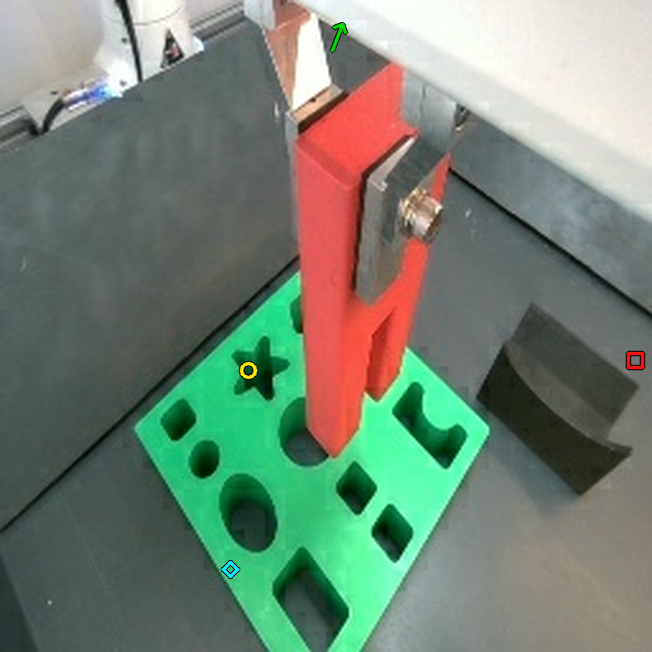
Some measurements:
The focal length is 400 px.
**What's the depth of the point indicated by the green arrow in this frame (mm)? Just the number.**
86

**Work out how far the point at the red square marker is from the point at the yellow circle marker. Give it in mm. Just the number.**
447

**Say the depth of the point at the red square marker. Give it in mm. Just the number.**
463

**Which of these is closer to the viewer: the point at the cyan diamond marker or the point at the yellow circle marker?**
point at the cyan diamond marker

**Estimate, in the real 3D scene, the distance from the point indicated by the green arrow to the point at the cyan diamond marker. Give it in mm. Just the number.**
299

